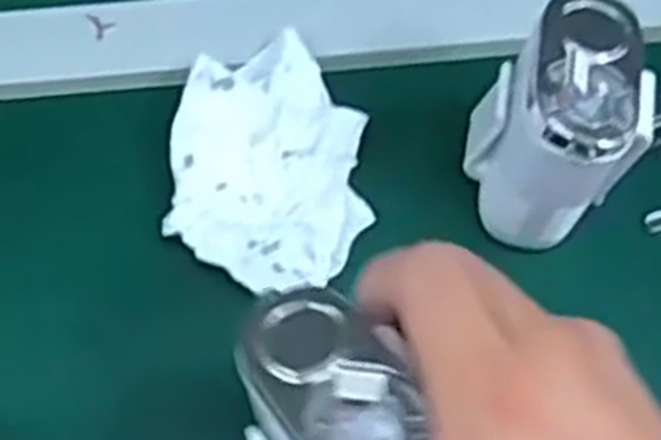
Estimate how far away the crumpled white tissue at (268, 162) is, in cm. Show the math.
Edge pixels: (282, 30), (282, 291)
True size ~ 10.4 cm
Size in the image = 291 - 30 = 261 px
Focal length ~ 1000 px
Depth = focal length * true size / size in the image = 1000 * 10.4 / 261 = 39.8 cm
